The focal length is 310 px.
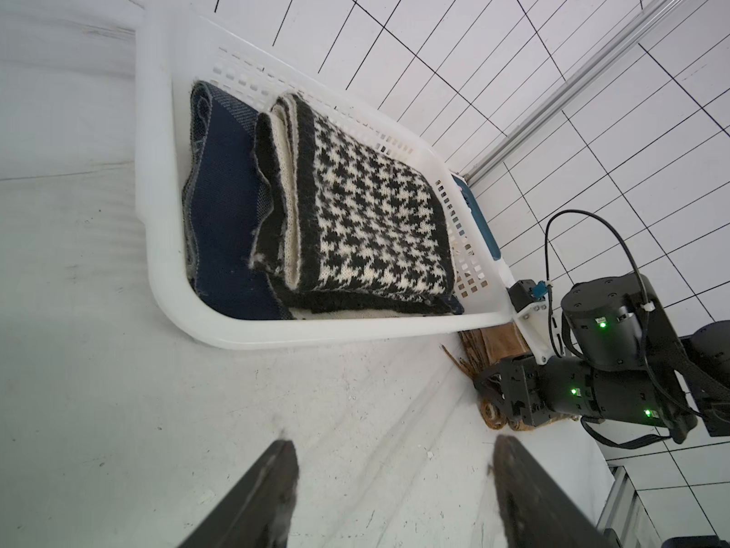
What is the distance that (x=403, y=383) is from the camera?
34.6 cm

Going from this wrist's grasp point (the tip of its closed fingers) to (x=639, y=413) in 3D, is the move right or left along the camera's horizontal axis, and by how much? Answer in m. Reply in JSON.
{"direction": "right", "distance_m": 0.219}

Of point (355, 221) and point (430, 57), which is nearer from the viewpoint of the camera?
point (355, 221)

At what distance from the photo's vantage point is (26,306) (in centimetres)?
18.4

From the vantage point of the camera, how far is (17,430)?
162 mm

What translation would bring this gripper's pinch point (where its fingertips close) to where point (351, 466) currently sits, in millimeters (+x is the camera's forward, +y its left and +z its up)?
(168, 15, -103)

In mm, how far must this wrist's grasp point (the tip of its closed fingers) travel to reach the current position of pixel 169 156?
171

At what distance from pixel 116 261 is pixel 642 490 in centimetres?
90.9

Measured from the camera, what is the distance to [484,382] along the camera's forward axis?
0.39 m

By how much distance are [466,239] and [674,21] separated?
659mm

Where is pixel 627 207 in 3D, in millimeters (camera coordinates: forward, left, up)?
(607, -542, 130)

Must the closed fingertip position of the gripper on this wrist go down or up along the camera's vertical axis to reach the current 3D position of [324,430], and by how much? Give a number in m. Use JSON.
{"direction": "down", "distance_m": 0.074}

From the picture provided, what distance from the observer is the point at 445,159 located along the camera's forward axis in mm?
792

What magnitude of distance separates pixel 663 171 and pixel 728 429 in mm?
569

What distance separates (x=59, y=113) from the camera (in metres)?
0.24

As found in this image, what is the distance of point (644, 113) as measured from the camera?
596mm

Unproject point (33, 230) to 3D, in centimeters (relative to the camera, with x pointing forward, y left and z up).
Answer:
(20.2, 20.7, 2.6)

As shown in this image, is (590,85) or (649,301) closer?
(649,301)

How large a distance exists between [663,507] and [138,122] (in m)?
0.94

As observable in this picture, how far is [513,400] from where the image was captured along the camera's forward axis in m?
0.33

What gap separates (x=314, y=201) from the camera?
0.26 m

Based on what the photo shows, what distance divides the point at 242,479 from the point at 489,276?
1.138 ft

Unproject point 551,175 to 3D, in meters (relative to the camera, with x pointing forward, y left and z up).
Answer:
(0.714, -0.448, 0.221)

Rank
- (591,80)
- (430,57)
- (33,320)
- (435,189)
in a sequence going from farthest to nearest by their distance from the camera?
(591,80) → (430,57) → (435,189) → (33,320)

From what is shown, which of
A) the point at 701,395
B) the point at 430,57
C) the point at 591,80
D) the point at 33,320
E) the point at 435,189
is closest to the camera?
the point at 33,320

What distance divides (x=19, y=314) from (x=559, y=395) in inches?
16.31

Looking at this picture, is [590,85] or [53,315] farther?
[590,85]
